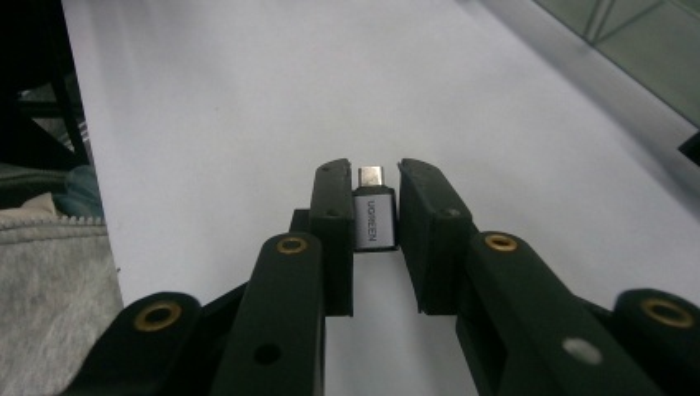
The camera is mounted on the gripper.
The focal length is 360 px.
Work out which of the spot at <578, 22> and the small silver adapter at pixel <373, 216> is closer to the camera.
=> the small silver adapter at pixel <373, 216>
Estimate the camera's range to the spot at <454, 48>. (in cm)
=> approx. 13.8 cm
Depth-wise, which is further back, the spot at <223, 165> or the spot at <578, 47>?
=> the spot at <223, 165>
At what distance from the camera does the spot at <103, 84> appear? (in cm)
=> approx. 19.0 cm
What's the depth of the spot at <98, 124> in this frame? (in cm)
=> approx. 18.0 cm
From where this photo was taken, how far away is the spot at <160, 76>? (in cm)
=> approx. 17.9 cm
